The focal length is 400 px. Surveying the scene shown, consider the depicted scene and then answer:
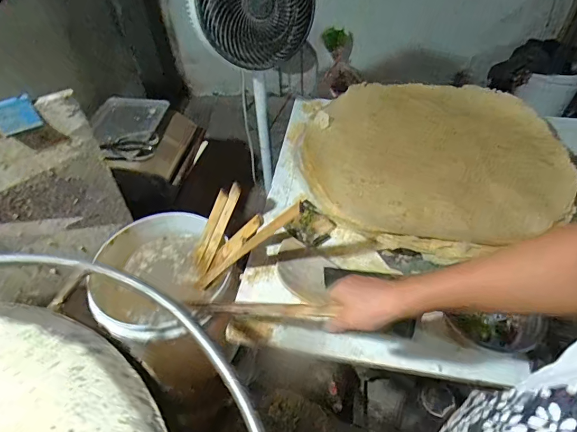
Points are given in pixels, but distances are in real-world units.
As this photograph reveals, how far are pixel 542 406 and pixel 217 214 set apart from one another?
2.344ft

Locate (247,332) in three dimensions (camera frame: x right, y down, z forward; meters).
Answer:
(-0.072, 0.202, 0.690)

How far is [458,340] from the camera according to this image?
2.169 feet

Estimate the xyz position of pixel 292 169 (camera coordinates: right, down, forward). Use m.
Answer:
(0.011, -0.116, 0.986)

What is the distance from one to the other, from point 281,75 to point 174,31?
0.68 meters

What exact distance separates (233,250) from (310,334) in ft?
0.76

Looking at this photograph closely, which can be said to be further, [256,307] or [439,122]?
[439,122]

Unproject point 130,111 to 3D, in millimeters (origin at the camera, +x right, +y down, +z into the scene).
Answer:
(-570, -379, 1438)

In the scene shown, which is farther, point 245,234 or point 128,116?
point 128,116

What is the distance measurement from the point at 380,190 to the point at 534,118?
0.49m

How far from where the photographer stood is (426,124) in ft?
3.43

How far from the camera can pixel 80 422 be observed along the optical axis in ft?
1.41

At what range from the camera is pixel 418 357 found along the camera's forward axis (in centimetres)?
65.3

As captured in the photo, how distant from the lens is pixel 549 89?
1.95 metres

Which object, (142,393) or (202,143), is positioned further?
(202,143)

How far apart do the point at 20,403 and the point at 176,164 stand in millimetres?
1019

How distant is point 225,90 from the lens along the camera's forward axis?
101.85 inches

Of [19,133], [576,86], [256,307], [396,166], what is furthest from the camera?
[576,86]

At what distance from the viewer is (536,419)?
0.19 meters

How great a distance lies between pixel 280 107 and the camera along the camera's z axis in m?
2.46

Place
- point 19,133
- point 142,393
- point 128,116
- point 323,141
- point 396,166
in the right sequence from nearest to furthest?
point 142,393 < point 19,133 < point 396,166 < point 323,141 < point 128,116

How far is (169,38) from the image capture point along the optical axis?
236.4 centimetres

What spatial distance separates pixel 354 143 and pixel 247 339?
1.882ft
